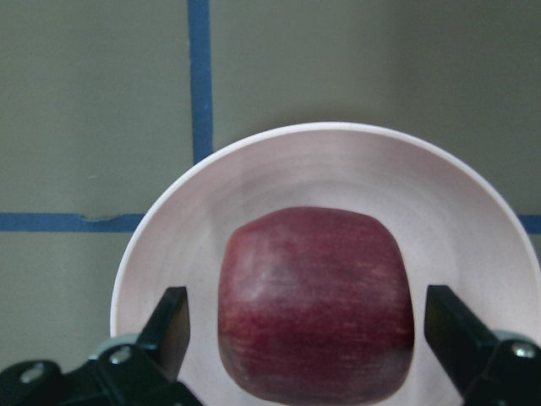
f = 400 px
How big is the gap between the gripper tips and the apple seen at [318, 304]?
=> 0.039 m
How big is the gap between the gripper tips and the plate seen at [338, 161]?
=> 0.062 m
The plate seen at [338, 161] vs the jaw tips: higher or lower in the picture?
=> higher
